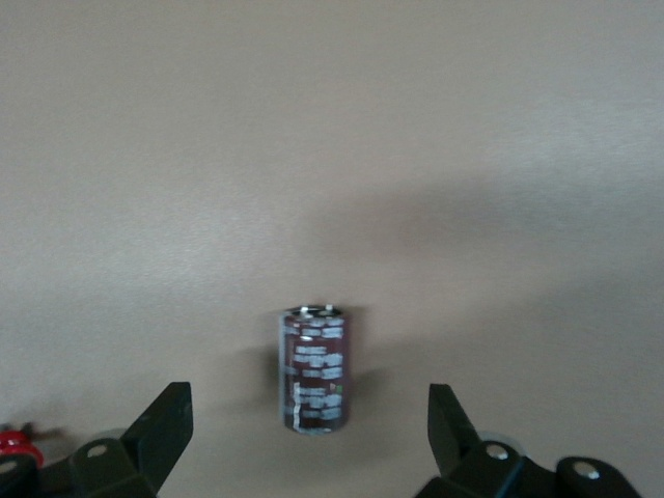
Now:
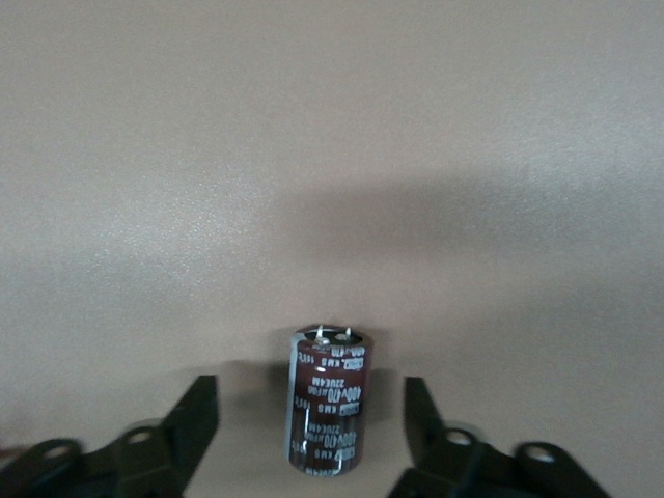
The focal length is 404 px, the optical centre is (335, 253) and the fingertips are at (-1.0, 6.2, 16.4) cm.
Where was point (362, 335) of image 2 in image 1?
[344, 311]
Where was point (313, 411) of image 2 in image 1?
[299, 377]
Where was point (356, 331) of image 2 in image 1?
[338, 308]
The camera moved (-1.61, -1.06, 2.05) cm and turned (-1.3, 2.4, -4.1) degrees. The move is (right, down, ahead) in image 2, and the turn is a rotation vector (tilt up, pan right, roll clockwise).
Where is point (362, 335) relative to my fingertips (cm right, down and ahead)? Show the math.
Same point in image 1: (344, 311)
Lens distortion: small
Without the rotation = (344, 311) rotated by (1.3, -2.4, 4.1) degrees = (323, 302)
Parallax in x = 323 - 362 = -39 px
Pixels from centre = 323 - 335 = -12 px
Depth = (focal length · move right - pixels from centre · move ahead) / parallax = (404 · (-1.61) - (-12) · 2.05) / (-39) = (-650.44 - (-24.6)) / (-39) = -625.84 / (-39) = 16.0 cm
Right of the camera = (x - centre x) · depth / focal length = (362 - 335) · 16.0 / 404 = 1.1 cm
Down from the camera = (y - centre y) · depth / focal length = (335 - 253) · 16.0 / 404 = 3.2 cm
From the fingertips = (right, down, depth) - fingertips = (1.1, 3.2, 16.0) - (-1.0, 6.2, 16.4) = (2.1, -3.0, -0.4) cm
If I closed now, would that point be between the fingertips? no
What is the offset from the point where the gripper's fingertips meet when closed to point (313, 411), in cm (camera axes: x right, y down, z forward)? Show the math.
Same point in image 1: (299, 377)
Lens distortion: small
Without the rotation = (299, 377) rotated by (1.3, -2.4, 4.1) degrees = (274, 364)
Parallax in y = 364 - 411 = -47 px
Pixels from centre = 364 - 253 = 111 px
Depth = (focal length · move down - pixels from centre · move ahead) / parallax = (404 · (-1.06) - 111 · 2.05) / (-47) = (-428.24 - 227.55) / (-47) = -655.79 / (-47) = 14.0 cm
Right of the camera = (x - centre x) · depth / focal length = (313 - 335) · 14.0 / 404 = -0.8 cm
Down from the camera = (y - centre y) · depth / focal length = (411 - 253) · 14.0 / 404 = 5.5 cm
From the fingertips = (right, down, depth) - fingertips = (-0.8, 5.5, 14.0) - (-1.0, 6.2, 16.4) = (0.2, -0.7, -2.4) cm
If I closed now, would that point be between the fingertips? yes
